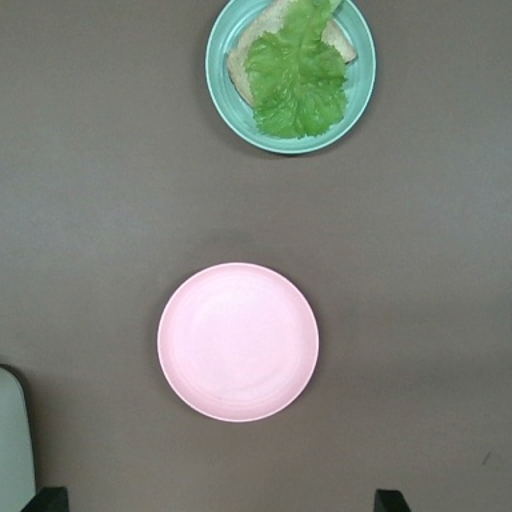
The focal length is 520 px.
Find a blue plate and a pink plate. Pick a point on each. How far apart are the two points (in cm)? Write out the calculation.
Blue plate: pixel (363, 70), depth ≈ 60.5 cm
Pink plate: pixel (239, 327), depth ≈ 65.9 cm
Difference across the image ≈ 33.7 cm
Depth difference = 65.9 − 60.5 = 5.4 cm
Straight-line distance = √(difference across the image² + depth difference²) = √(33.7² + 5.4²) = 34.1 cm
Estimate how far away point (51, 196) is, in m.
0.635
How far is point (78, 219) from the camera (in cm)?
63.9
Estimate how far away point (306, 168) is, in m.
0.638
